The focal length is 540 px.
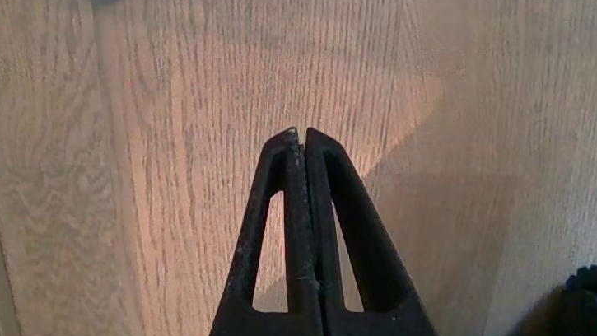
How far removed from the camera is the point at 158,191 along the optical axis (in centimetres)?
50.0

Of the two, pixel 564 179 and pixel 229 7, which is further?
pixel 564 179

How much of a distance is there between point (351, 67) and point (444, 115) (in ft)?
0.32

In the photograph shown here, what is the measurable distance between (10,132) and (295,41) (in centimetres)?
26.8

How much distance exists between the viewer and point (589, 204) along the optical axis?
0.54m

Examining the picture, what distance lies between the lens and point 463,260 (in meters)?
0.56

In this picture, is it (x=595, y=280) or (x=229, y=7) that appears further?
(x=595, y=280)

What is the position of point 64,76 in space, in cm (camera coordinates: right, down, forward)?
(-20.3, -7.9, 45.0)

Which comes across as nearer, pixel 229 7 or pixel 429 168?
pixel 229 7

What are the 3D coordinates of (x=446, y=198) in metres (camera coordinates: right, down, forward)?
(0.140, 0.029, 0.526)

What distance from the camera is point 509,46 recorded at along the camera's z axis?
47.2 cm

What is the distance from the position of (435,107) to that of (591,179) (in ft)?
0.57

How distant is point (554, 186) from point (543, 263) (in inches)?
3.39

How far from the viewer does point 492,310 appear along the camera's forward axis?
0.58m

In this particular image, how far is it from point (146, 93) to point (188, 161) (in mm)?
73

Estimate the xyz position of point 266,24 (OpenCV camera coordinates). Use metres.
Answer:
(-0.028, -0.120, 0.450)

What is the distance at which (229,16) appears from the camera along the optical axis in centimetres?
44.5

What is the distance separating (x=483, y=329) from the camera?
591 mm

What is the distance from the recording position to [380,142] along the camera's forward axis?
0.50m

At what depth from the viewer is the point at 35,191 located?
48.9cm

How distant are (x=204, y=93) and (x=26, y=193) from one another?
0.20m
